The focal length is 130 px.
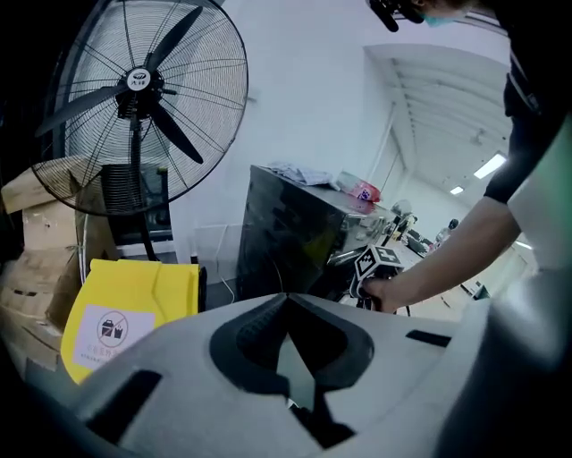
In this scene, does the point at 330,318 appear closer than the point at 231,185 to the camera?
Yes

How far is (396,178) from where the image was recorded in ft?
10.945

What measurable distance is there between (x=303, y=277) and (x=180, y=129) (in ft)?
1.963

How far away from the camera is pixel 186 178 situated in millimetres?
423

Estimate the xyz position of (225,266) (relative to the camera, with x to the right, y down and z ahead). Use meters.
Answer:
(-0.408, 0.262, 0.845)

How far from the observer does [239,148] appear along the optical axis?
704mm

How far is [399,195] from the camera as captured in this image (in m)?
4.100

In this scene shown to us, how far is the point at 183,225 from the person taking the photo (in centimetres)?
73.1

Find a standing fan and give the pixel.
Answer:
(138, 103)

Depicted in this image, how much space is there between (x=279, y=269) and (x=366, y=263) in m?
0.267

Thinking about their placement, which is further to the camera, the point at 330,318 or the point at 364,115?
the point at 364,115

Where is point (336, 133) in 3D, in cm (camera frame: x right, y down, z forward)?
(45.6, -85.2, 104.0)

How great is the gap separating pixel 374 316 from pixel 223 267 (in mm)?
933

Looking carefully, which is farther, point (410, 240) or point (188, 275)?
point (410, 240)

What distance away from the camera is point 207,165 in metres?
0.455

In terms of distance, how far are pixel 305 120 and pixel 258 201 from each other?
0.776 metres

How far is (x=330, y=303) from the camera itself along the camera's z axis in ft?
0.293

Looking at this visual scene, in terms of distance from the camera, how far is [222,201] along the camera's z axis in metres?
0.811
